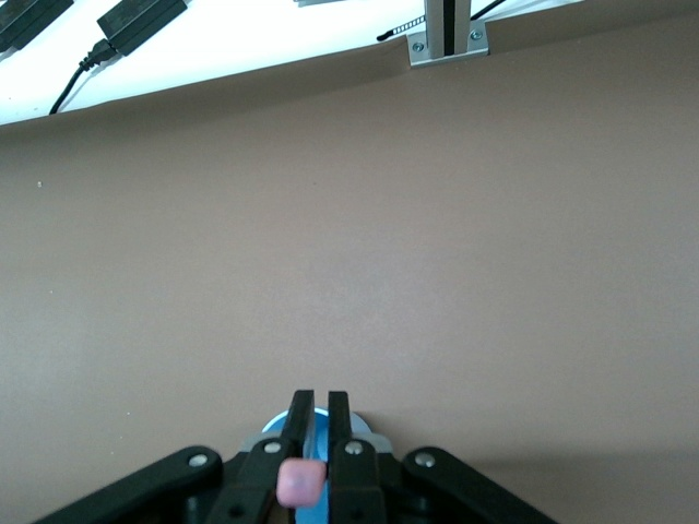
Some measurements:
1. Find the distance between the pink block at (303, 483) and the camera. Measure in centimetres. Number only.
9.6
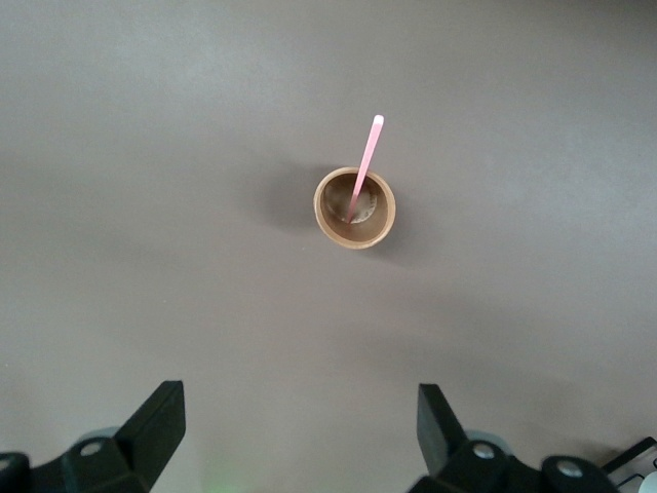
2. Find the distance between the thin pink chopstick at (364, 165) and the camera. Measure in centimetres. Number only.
36.4
